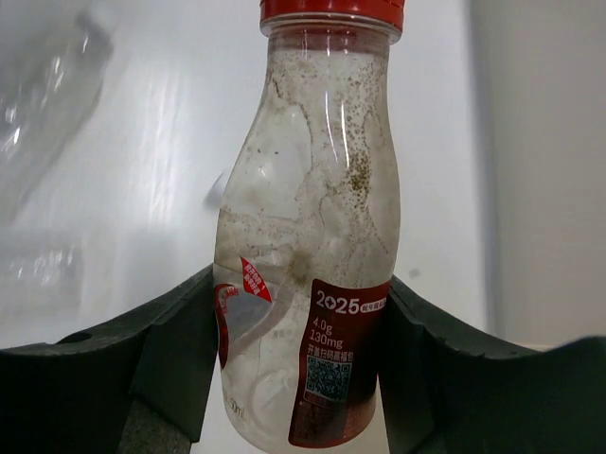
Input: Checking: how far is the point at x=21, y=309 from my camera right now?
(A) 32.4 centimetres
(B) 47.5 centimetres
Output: A
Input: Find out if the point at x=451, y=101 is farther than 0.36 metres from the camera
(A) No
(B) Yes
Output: B
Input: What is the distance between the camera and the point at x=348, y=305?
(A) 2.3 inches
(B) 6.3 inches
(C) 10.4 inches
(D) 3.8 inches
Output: D
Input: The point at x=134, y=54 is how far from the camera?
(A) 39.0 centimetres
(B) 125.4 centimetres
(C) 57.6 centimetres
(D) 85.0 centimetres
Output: A
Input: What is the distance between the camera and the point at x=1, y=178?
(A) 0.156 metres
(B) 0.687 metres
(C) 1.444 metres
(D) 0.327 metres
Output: D
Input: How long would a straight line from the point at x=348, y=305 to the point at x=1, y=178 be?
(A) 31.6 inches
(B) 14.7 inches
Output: B
